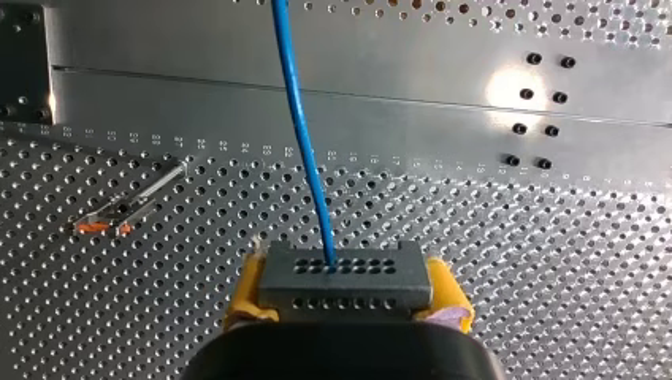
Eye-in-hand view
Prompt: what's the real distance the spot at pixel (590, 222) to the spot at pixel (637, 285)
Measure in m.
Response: That's roughly 0.092 m.

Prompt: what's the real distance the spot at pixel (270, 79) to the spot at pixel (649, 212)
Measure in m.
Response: That's roughly 0.380 m.

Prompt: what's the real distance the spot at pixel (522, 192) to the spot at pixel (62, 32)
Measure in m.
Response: That's roughly 0.433 m.

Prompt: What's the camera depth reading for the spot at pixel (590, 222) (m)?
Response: Around 0.463 m.

